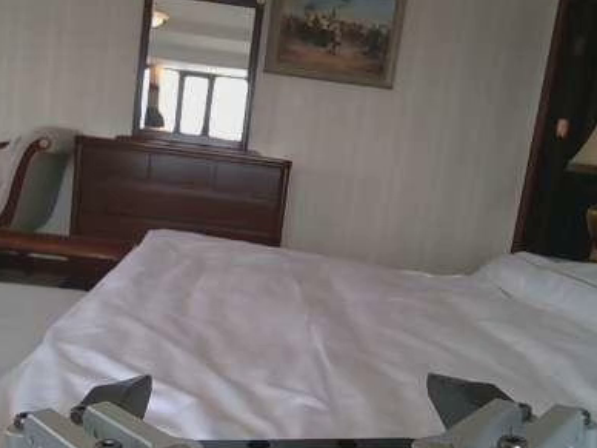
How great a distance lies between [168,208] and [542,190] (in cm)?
229.9

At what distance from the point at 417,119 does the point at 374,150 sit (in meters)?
0.330

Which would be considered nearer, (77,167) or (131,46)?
(77,167)

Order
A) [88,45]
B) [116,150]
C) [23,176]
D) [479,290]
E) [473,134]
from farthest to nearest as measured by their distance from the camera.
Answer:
[473,134] → [88,45] → [116,150] → [23,176] → [479,290]

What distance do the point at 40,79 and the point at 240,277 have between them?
9.196ft

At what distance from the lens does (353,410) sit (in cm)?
71.8

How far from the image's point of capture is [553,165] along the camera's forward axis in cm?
385.5

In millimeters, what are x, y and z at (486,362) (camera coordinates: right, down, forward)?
(304, 225, 996)

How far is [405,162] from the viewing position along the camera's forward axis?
3.902 meters

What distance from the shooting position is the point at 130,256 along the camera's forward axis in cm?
148.4

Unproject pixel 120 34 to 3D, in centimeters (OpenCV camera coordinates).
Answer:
(-105.7, -112.2, 357.9)

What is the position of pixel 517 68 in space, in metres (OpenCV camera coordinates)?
(1.363, -0.968, 3.925)

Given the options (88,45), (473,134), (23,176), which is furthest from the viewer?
(473,134)

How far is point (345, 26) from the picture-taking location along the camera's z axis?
147.37 inches

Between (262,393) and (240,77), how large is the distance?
314.6cm

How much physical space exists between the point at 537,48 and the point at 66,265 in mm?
3168

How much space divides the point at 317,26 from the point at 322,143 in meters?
0.698

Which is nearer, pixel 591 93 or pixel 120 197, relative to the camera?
pixel 120 197

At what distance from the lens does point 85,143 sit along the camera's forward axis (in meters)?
3.194

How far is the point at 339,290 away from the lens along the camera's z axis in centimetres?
136.7

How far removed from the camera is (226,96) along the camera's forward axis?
367.4 cm

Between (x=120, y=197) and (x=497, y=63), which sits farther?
(x=497, y=63)

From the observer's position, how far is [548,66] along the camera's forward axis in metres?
3.893
